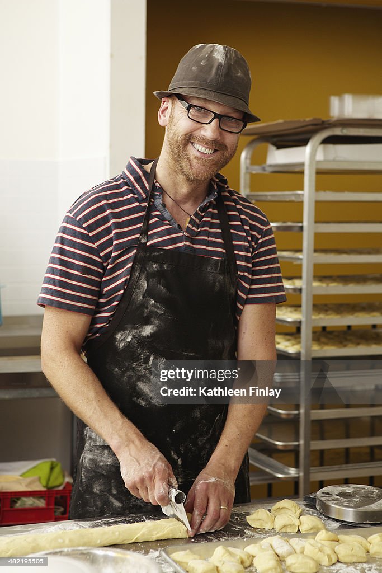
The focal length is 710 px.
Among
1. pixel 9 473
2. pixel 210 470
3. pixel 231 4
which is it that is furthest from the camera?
pixel 231 4

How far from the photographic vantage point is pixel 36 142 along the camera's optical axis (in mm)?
3867

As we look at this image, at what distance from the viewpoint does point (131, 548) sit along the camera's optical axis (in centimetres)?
144

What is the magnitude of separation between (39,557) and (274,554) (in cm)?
56

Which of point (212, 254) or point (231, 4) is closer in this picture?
point (212, 254)

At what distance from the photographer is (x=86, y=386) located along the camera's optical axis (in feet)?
5.64

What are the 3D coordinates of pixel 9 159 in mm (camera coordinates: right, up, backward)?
(-981, 687, -3824)

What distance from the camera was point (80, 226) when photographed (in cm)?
177

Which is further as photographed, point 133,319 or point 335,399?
point 335,399

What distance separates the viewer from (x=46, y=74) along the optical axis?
12.6 ft

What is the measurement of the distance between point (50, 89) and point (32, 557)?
127 inches

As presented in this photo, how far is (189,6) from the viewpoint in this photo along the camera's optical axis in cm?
411

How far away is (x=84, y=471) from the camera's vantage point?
6.10ft

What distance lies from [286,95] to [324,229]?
1504mm

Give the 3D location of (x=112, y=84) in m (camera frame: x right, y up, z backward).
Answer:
(-0.32, 0.83, -2.92)

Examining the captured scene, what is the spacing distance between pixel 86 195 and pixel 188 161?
0.28 m

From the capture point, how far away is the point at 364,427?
138 inches

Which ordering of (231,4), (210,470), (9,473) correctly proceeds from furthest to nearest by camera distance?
1. (231,4)
2. (9,473)
3. (210,470)

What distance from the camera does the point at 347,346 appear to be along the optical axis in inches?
131

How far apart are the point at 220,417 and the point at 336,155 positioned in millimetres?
1634

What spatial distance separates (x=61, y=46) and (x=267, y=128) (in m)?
1.31

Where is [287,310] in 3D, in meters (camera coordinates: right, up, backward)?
(0.46, -0.11, -3.42)

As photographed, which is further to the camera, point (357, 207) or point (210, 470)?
point (357, 207)
